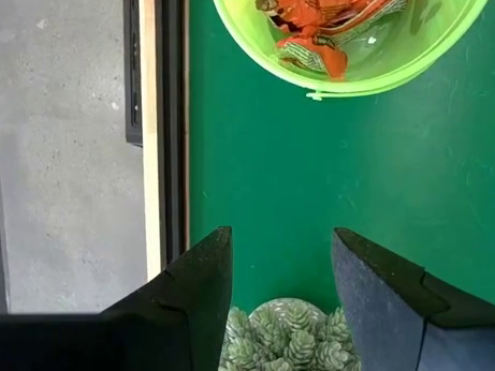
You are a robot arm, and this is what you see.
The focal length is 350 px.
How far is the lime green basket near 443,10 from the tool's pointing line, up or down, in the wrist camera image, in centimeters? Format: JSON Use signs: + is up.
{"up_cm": 8.2}
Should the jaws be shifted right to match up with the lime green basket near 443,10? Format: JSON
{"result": true}
